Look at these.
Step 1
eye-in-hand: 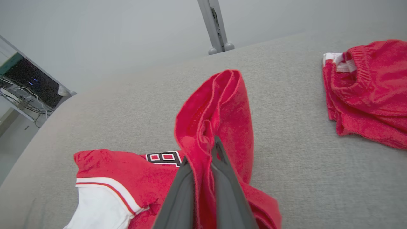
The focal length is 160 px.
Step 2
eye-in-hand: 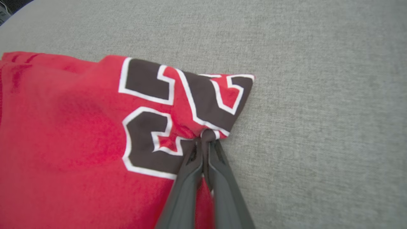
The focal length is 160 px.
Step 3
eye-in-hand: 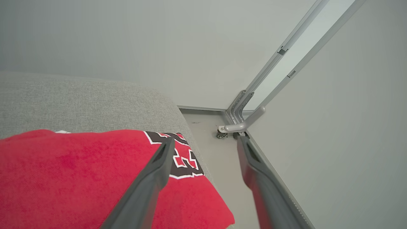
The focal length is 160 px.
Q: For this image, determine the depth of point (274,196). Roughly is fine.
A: Roughly 6 cm.
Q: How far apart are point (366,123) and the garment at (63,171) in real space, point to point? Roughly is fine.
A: About 72 cm, straight-line.
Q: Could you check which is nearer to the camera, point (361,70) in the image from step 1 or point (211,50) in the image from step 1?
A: Going with point (361,70) in the image from step 1.
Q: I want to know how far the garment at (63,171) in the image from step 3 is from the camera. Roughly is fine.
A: About 12 cm from the camera.
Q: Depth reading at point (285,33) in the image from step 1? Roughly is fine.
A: That's 58 cm.
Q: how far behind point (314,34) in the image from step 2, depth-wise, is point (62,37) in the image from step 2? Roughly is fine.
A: It's 9 cm farther away.
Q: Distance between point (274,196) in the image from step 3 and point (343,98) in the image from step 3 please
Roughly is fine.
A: 65 cm or so.
